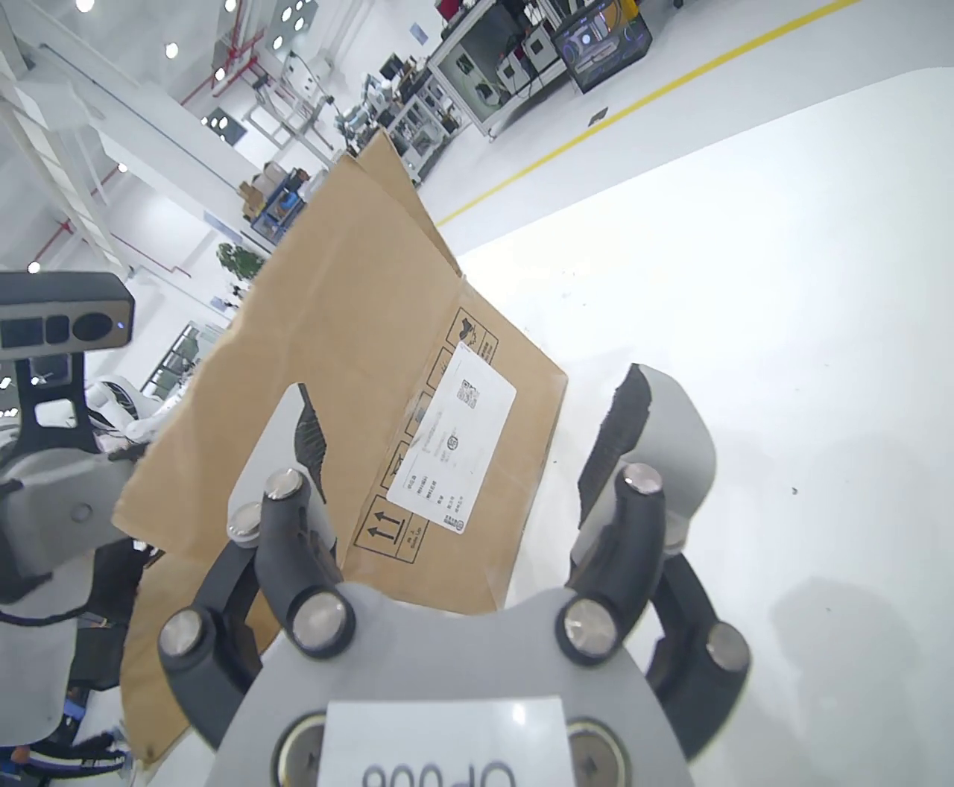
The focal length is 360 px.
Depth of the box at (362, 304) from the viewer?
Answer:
23.5 cm
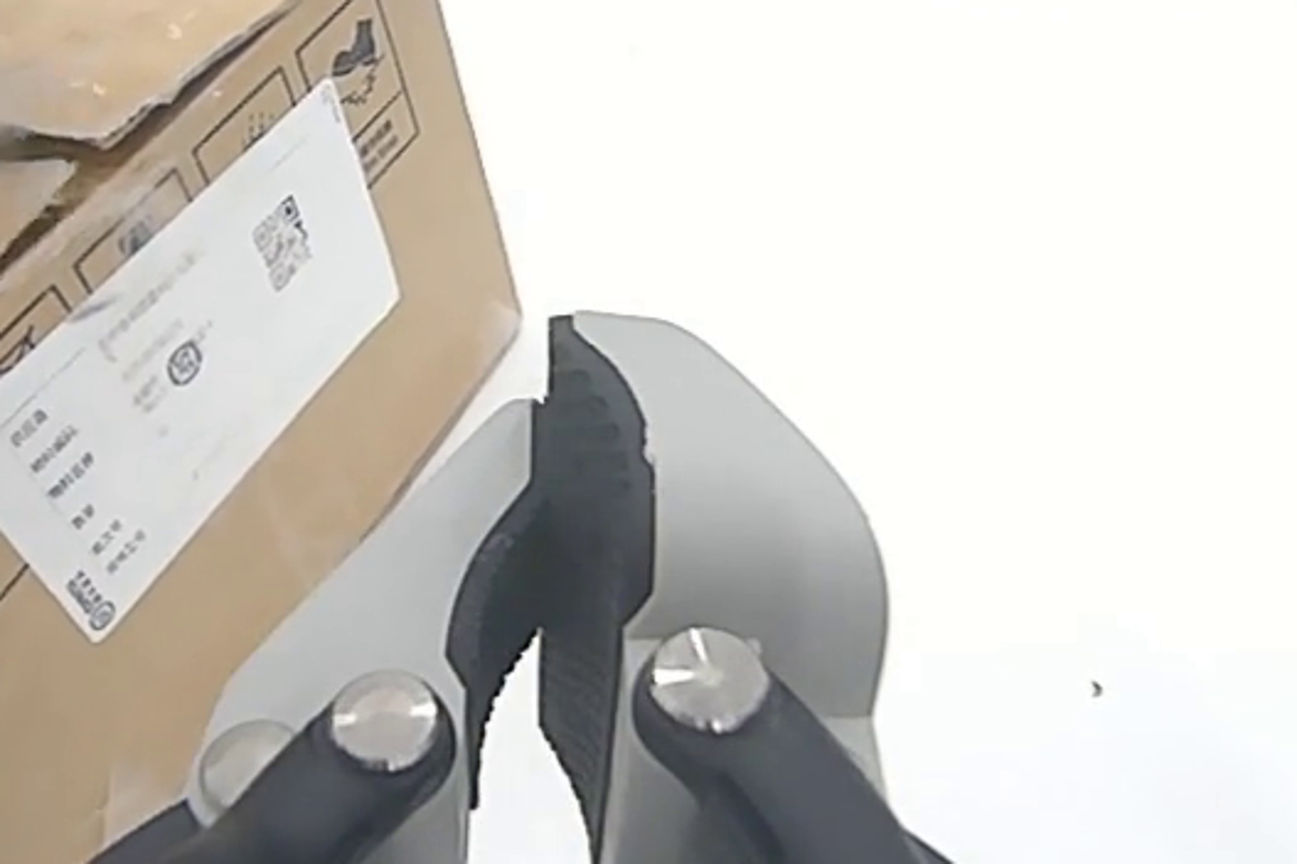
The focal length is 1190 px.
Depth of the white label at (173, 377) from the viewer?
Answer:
27.9 cm
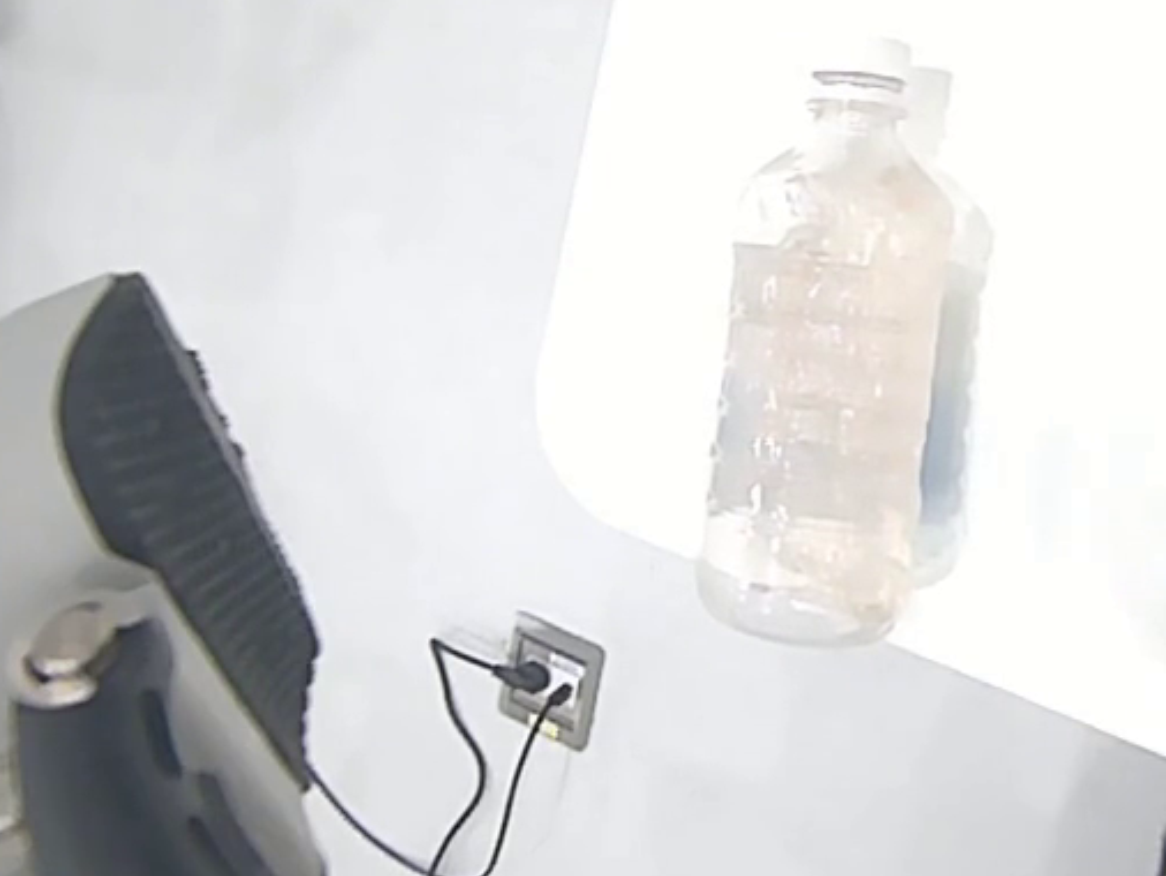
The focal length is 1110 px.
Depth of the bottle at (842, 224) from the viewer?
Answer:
35.3 cm
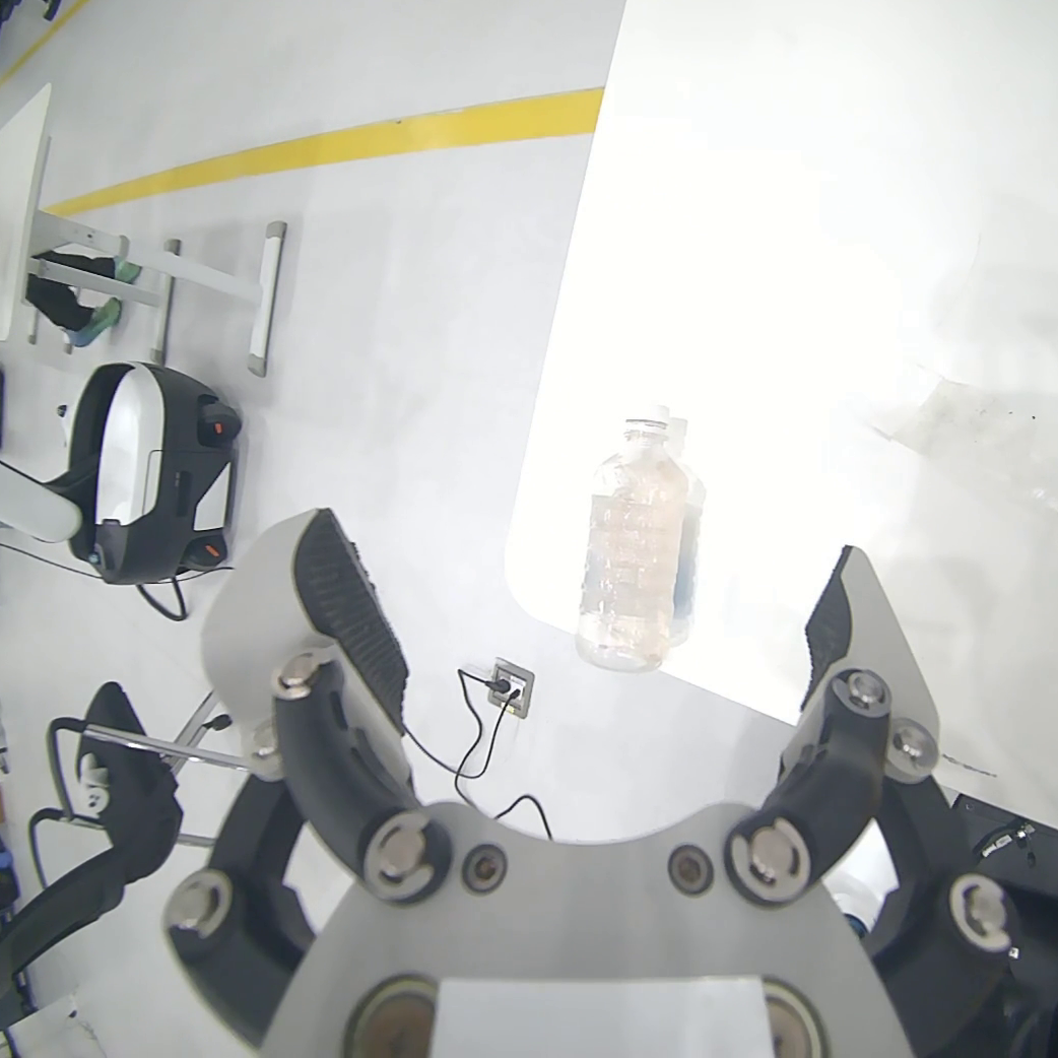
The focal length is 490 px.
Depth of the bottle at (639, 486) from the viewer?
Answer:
35.2 cm
